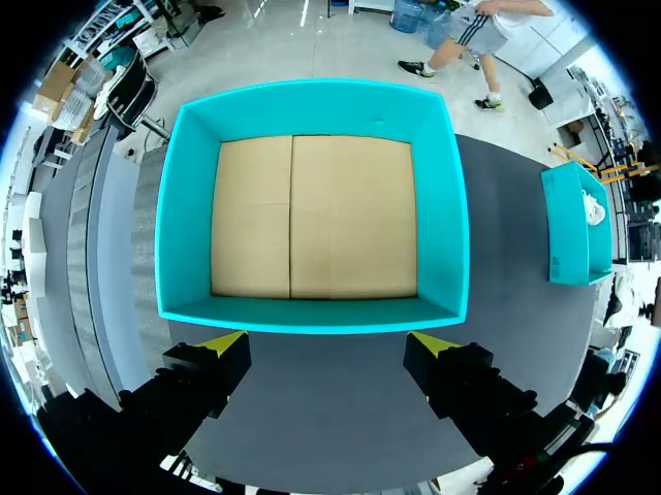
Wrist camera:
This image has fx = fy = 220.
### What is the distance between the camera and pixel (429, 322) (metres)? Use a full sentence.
The distance from the camera to pixel (429, 322) is 0.209 m.

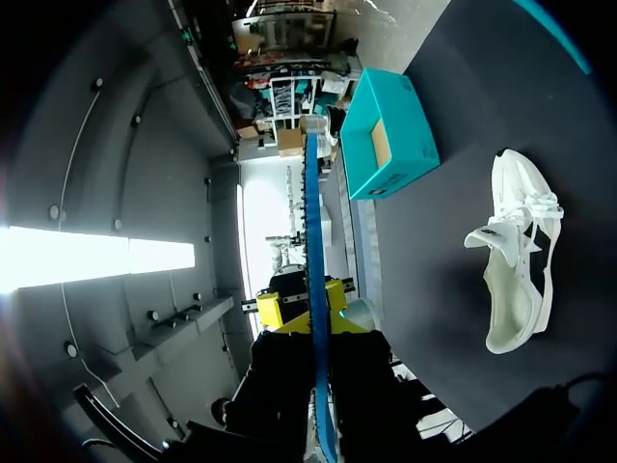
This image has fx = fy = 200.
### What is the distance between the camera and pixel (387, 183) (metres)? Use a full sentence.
The distance from the camera to pixel (387, 183) is 0.553 m.

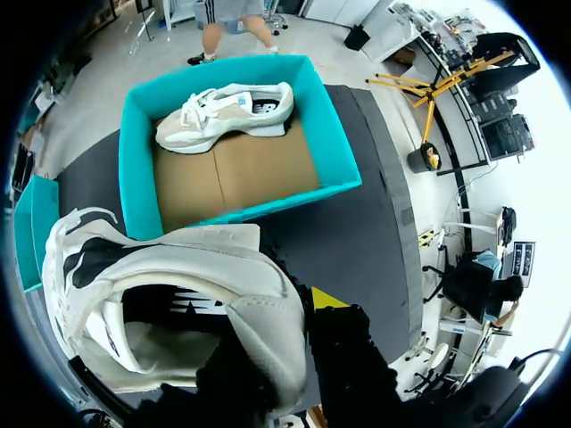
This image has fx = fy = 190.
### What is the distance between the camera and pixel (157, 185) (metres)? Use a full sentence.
The distance from the camera to pixel (157, 185) is 0.308 m.

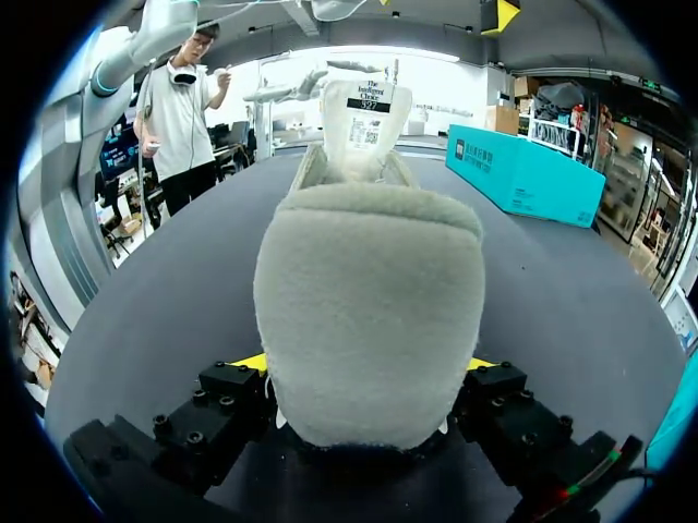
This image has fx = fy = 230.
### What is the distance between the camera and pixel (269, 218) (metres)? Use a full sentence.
The distance from the camera to pixel (269, 218) is 0.309 m.

